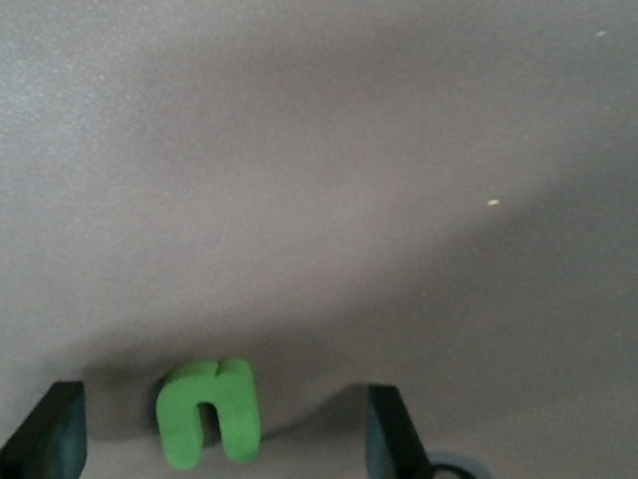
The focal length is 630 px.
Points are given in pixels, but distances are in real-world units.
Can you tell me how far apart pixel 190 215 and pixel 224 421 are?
50 millimetres

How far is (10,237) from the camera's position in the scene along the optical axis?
0.483 ft

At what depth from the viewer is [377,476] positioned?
0.14 m

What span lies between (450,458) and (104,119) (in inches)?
4.70

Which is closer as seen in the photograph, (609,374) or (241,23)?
(241,23)

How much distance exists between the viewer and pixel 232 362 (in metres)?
0.15

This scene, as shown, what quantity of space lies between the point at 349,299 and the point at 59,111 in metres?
0.08

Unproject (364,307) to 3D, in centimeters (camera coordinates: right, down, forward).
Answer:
(1.1, 1.6, 15.5)

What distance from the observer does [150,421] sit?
6.32 inches

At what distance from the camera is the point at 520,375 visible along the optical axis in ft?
0.53

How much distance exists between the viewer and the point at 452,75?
0.466ft

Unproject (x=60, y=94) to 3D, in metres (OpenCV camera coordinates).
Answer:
(-0.060, -0.033, 0.139)

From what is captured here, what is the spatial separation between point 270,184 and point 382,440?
61mm

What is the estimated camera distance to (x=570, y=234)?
15.2 cm

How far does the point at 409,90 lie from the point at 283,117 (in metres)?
0.03

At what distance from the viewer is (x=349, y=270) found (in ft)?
0.50

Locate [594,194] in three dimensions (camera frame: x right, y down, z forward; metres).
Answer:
(0.064, -0.011, 0.150)

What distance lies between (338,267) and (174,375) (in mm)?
47

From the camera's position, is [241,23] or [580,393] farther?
[580,393]

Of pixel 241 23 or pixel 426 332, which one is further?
pixel 426 332

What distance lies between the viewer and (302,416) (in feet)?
0.53
